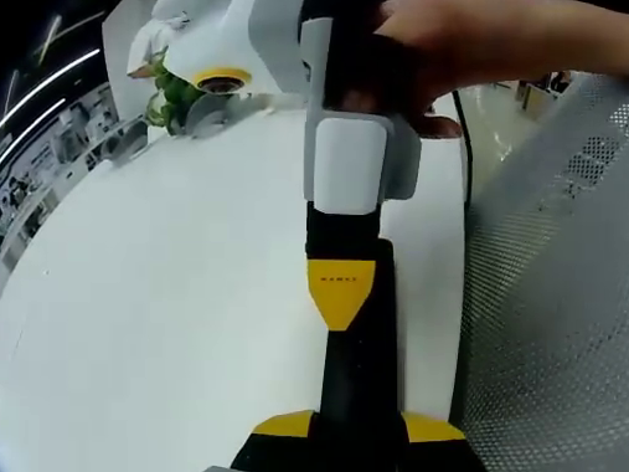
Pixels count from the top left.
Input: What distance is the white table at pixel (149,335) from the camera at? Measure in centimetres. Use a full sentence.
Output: From the lens, the white table at pixel (149,335) is about 16.5 cm away.
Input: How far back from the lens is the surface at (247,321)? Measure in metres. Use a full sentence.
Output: The surface at (247,321) has a depth from the camera of 0.162 m.
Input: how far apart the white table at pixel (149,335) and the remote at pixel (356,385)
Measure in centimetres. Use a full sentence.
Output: Measured point to point, the white table at pixel (149,335) and the remote at pixel (356,385) are 16.3 cm apart.
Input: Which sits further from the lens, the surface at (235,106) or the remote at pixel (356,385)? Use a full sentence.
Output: Seen from the camera, of the remote at pixel (356,385) and the surface at (235,106) the further one is the surface at (235,106).
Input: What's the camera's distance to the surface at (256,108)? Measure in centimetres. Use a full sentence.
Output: From the viewpoint of this photo, the surface at (256,108) is 57.0 cm away.
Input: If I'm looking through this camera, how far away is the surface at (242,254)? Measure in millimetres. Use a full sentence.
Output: The surface at (242,254) has a depth from the camera of 207 mm.
